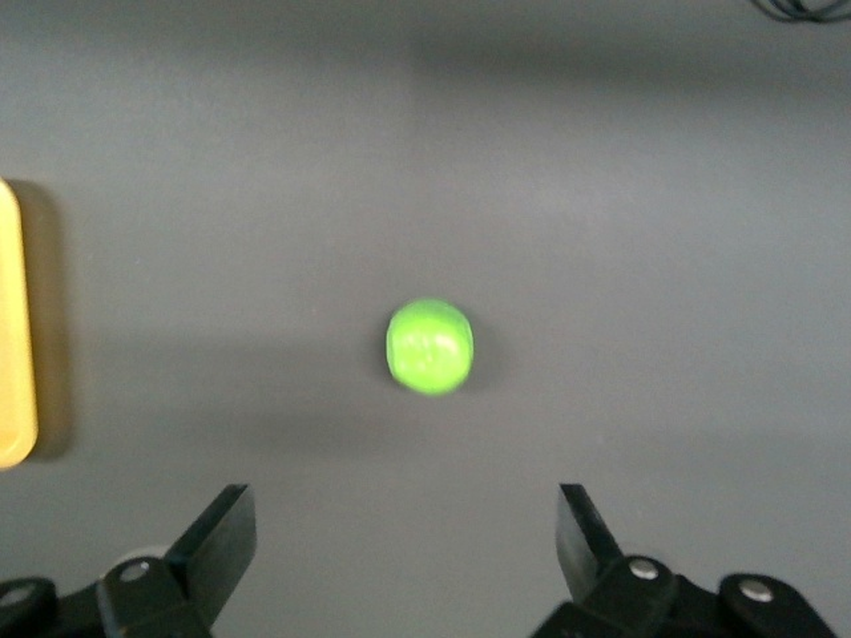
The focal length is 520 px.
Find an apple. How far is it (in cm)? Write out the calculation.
Location: (431, 347)
Opposite edges: (430, 298), (430, 395)
Span in pixels = 395 - 298 = 97 px
True span ≈ 7.9 cm
Distance = focal length · true span / span in pixels = 520 · 7.9 / 97 = 42.4 cm
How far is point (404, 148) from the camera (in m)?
0.44
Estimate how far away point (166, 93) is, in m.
0.43
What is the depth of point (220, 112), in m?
0.44
